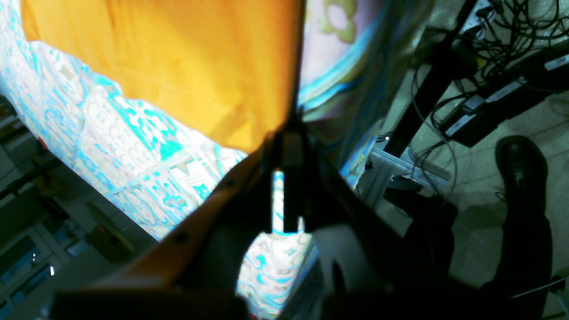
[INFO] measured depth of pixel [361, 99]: 105 mm
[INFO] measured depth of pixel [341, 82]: 92 mm
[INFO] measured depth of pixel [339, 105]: 100 mm
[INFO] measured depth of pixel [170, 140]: 195 mm
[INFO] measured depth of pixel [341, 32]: 80 mm
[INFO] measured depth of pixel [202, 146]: 170 mm
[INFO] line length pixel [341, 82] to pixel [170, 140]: 156 mm
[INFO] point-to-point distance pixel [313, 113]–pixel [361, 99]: 24 mm
